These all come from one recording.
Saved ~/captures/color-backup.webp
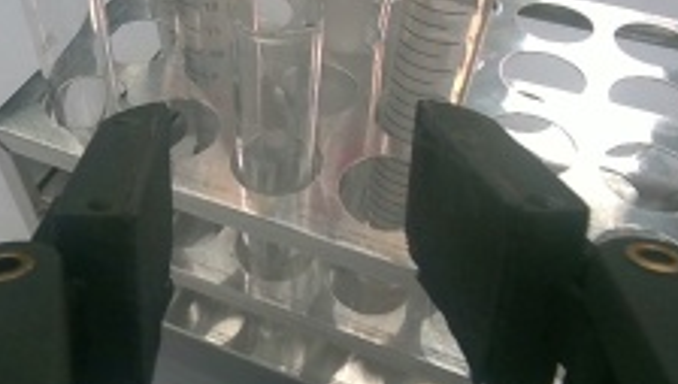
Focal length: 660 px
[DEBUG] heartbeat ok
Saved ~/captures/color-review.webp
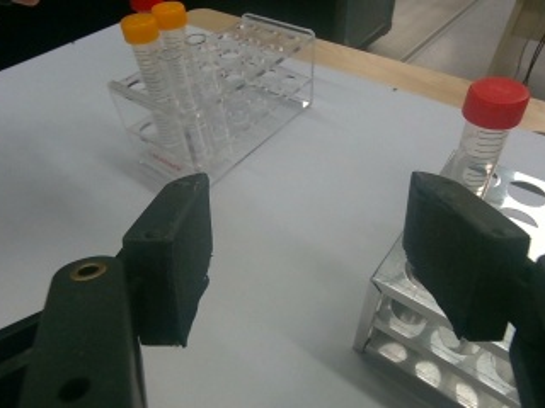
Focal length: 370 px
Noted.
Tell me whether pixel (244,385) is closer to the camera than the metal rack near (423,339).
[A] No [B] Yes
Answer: A
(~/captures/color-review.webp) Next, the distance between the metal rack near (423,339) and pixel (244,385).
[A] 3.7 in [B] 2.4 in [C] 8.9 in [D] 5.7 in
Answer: A
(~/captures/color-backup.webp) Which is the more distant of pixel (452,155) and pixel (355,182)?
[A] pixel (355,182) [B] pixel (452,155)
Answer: A
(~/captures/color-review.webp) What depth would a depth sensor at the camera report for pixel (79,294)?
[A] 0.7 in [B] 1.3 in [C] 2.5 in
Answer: C
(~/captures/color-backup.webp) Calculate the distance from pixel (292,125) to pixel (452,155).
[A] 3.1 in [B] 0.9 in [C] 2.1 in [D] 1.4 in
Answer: C
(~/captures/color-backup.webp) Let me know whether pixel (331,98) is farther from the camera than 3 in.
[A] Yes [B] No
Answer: A
